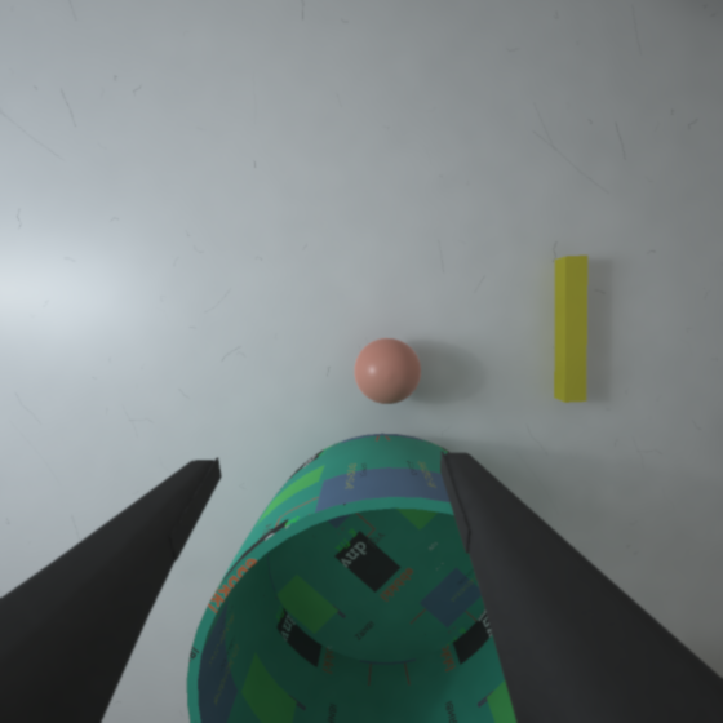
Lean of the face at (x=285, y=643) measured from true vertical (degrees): 5°
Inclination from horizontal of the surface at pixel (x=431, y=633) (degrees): 0°
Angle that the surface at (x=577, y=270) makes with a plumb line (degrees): 90°
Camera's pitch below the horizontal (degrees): 84°
